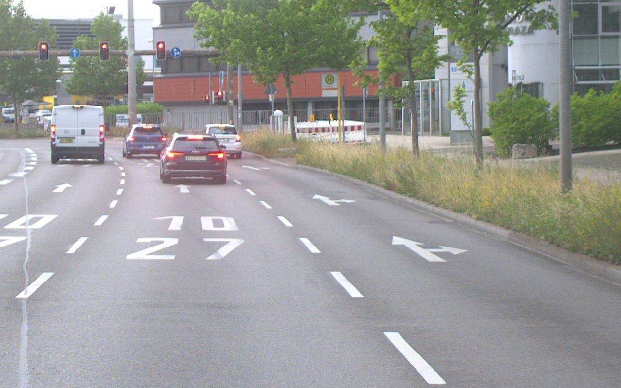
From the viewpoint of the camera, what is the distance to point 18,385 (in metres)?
10.8

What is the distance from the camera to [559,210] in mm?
25209

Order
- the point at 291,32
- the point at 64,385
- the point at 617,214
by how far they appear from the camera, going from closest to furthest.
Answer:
1. the point at 64,385
2. the point at 617,214
3. the point at 291,32

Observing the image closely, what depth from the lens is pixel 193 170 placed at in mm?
45656

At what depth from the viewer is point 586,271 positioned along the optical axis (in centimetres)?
2055

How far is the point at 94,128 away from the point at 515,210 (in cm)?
3702

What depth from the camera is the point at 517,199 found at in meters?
29.2

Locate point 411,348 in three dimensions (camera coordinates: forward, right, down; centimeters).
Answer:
(1283, 76, 116)

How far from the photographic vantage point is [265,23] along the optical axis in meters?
73.0

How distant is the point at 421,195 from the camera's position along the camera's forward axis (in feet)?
124

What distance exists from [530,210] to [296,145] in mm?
46258

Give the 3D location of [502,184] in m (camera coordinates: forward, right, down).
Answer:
(32.71, 3.70, -0.18)

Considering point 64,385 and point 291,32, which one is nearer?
point 64,385

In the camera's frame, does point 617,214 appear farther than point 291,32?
No

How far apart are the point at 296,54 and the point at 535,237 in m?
47.8

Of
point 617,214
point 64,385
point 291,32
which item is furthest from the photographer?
point 291,32

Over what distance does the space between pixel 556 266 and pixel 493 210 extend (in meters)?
8.54

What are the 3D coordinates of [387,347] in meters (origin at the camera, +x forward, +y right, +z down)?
(12.83, 0.58, 1.16)

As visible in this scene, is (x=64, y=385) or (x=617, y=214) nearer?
(x=64, y=385)

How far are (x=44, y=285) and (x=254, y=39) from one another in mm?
55407

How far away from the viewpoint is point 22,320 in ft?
47.4

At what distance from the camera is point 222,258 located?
21669 millimetres

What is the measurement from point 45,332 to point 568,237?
1077 cm
